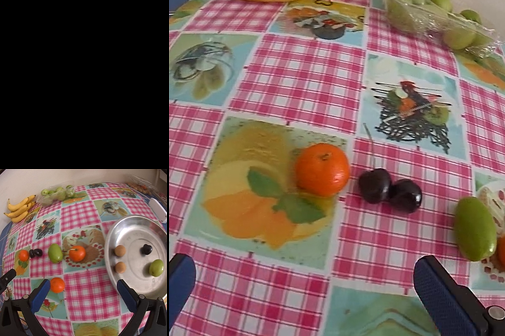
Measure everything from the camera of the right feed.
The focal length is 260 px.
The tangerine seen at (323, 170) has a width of four centimetres.
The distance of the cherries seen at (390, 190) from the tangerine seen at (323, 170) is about six centimetres.
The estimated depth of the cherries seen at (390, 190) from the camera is nineteen centimetres.
